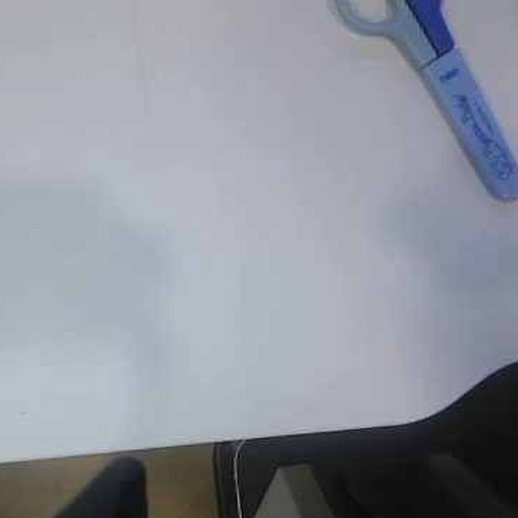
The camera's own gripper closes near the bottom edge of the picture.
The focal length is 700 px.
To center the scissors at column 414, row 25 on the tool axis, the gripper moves 5.7 cm right and 8.2 cm up.
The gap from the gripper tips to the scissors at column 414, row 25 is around 24.3 cm.
